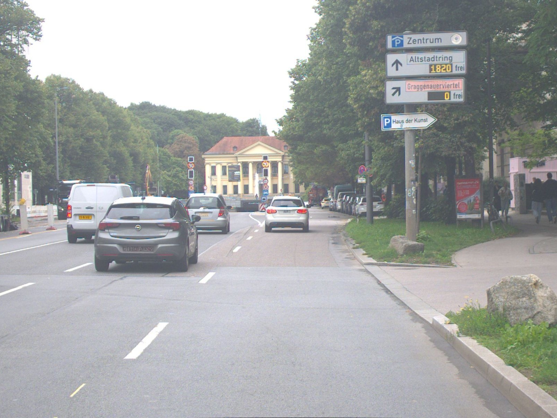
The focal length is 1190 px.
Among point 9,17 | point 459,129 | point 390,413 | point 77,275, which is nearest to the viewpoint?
point 390,413

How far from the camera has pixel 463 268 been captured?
2390cm

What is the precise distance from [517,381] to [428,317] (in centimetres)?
592

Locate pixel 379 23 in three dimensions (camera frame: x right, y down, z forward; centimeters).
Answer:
(310, -564, 3656)

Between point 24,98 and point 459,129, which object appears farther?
point 24,98

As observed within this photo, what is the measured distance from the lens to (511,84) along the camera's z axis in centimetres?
4125

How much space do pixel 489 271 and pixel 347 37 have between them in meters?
21.6

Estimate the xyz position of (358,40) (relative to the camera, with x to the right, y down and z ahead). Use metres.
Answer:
(2.88, -6.06, 43.09)

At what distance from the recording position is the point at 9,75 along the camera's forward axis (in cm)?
5864

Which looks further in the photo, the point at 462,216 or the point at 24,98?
the point at 24,98

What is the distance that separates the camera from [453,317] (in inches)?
582

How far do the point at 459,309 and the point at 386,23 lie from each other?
2195 centimetres

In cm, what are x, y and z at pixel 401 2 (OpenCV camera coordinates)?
(360, -600, 3490)

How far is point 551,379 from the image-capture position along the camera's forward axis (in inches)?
341

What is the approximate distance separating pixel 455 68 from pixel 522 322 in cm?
1463

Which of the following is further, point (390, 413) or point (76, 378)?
point (76, 378)

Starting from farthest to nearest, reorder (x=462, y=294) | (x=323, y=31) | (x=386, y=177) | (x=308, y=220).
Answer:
(x=323, y=31) > (x=308, y=220) > (x=386, y=177) > (x=462, y=294)

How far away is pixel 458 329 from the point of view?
12.6m

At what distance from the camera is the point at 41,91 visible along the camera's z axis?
212ft

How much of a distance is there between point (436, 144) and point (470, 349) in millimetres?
18817

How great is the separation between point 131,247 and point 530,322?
38.3ft

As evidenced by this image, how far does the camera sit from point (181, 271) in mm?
24209

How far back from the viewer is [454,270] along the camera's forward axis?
2333 cm
